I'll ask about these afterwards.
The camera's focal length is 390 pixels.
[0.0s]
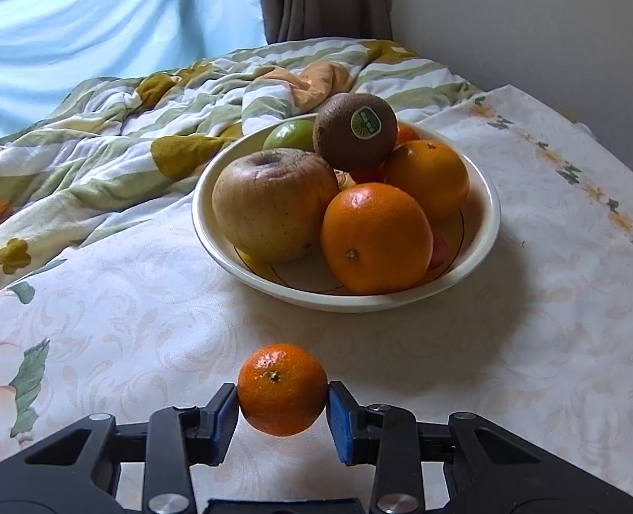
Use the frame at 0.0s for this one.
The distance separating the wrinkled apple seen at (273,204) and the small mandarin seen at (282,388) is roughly 3.8 inches.
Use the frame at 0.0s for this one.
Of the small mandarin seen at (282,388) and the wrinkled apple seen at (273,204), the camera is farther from the wrinkled apple.
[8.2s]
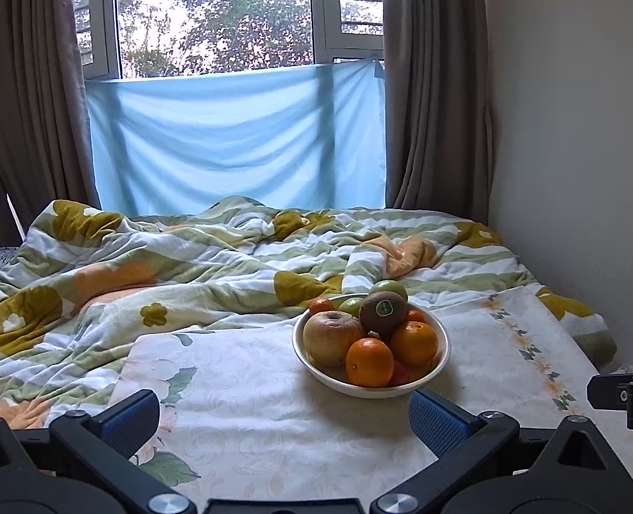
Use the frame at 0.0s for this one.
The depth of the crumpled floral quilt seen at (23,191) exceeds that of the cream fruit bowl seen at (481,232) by 15.7 inches.
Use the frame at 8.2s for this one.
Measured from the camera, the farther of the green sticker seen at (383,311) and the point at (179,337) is the point at (179,337).
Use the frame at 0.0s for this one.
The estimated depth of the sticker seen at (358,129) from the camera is 8.3 inches.
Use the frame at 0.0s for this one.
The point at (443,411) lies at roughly 6.7 inches from the camera.
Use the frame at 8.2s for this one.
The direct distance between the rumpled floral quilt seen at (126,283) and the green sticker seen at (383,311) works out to 29.8 inches.
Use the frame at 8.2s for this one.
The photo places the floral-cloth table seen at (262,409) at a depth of 15.6 inches.
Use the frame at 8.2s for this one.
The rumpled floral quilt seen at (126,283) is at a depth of 36.9 inches.
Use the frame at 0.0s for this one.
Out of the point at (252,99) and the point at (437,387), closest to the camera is the point at (437,387).
